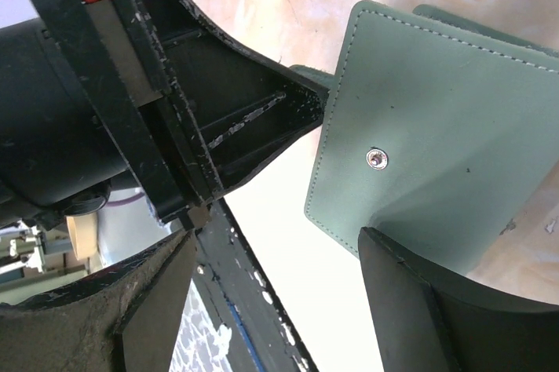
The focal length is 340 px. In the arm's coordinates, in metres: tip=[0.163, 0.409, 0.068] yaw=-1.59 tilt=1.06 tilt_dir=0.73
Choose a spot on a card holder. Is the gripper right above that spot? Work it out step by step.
Card holder: at (471, 103)
Where the gripper would land: (319, 222)
Error right in the picture: about 0.067 m
Error up in the picture: about 0.053 m
Picture right, in the arm's axes = (cos(yaw), sin(yaw)) = (cos(-1.59), sin(-1.59)) = (-0.019, -1.000)
Picture up, in the arm's axes = (-sin(yaw), cos(yaw)) = (1.000, -0.019)
Move = error right * picture right + error up * picture up = 0.067 * (-0.019, -1.000) + 0.053 * (1.000, -0.019) = (0.052, -0.068) m
Target = tip + move = (0.163, 0.409) + (0.052, -0.068) = (0.215, 0.341) m
Length of the move = sqrt(0.052^2 + (-0.068)^2) = 0.086 m
Lined up (within 0.02 m)? 0.086 >= 0.02, so no
